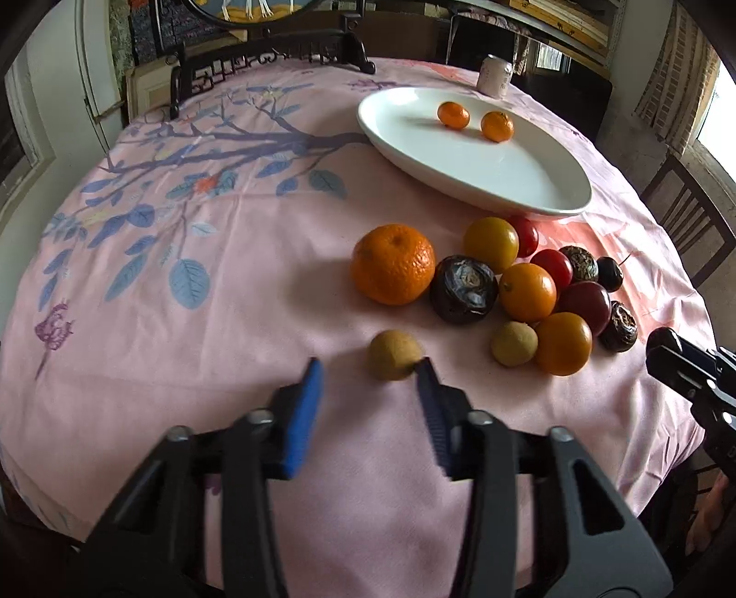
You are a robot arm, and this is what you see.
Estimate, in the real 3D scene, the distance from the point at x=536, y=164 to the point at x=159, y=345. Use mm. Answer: 388 millimeters.
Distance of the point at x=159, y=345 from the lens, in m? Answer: 0.13 meters.
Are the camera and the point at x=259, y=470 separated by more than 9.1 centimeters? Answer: No.
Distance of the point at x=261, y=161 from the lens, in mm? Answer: 226 millimeters.
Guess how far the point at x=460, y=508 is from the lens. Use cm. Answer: 9 centimeters.
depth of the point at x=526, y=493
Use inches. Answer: 4 inches.
